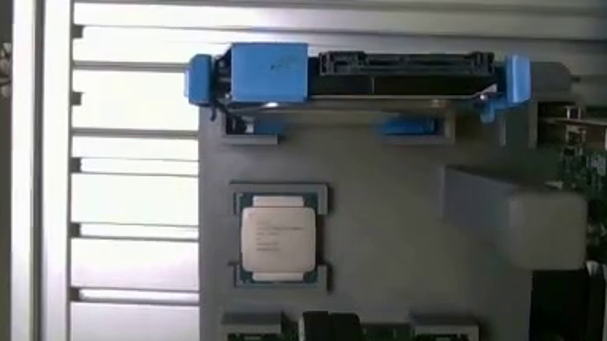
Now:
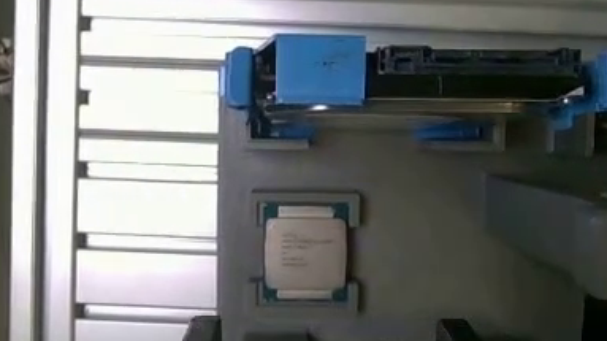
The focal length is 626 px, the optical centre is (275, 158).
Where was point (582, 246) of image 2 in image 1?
[504, 224]
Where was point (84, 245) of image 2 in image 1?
[78, 234]
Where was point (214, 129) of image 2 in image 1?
[195, 126]
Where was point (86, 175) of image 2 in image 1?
[79, 170]
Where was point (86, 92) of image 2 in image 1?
[79, 94]
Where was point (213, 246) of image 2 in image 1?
[196, 234]
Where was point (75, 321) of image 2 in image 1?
[70, 303]
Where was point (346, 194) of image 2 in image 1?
[315, 184]
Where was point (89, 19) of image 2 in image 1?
[81, 27]
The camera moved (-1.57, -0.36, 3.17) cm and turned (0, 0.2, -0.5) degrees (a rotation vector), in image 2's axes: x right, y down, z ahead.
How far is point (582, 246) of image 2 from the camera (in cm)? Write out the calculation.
Match in image 1: (504, 224)
Lens distortion: small
Corrected for the turn = (504, 224) rotated by (0, -0.2, 0.5) degrees = (501, 226)
Shift in x = 501 - 582 = -81 px
Pixels from centre = 501 - 275 = 226 px
Depth = (focal length * move right - pixels from centre * move ahead) / shift = (626 * (-1.57) - 226 * 3.17) / (-81) = (-982.82 - 716.42) / (-81) = -1699.24 / (-81) = 21.0 cm
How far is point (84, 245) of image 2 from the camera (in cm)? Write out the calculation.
Match in image 1: (78, 234)
Lens distortion: small
Corrected for the turn = (78, 234) rotated by (0, -0.2, 0.5) degrees = (75, 232)
Shift in y = 232 - 245 = -13 px
Pixels from centre = 232 - 158 = 74 px
Depth = (focal length * move down - pixels from centre * move ahead) / shift = (626 * (-0.36) - 74 * 3.17) / (-13) = (-225.36 - 234.58) / (-13) = -459.94 / (-13) = 35.4 cm
